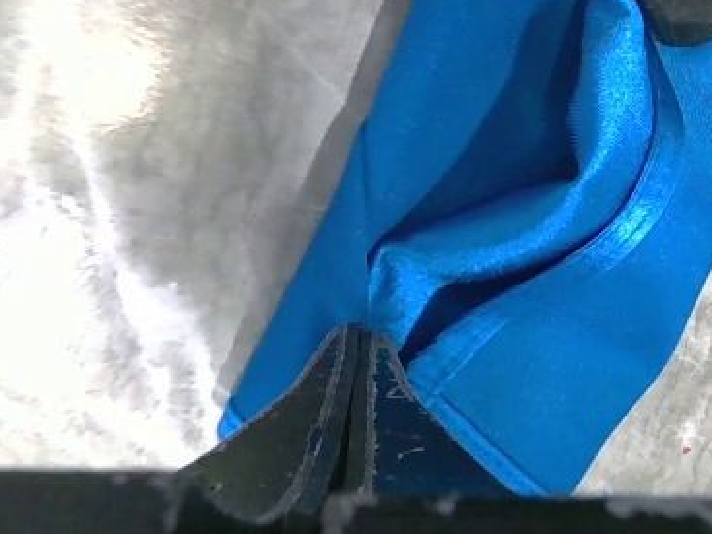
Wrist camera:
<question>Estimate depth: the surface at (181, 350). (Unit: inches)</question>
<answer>7.0 inches, roughly.</answer>
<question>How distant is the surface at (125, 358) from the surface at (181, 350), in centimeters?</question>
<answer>I get 1.3 centimeters.</answer>
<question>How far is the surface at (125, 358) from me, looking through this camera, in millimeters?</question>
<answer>It's roughly 177 millimeters from the lens.</answer>
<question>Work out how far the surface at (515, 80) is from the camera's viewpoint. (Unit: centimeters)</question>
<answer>It's 15.8 centimeters away.</answer>
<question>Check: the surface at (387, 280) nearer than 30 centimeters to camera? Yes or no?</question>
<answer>yes</answer>
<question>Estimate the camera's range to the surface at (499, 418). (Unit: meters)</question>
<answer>Around 0.172 meters.</answer>
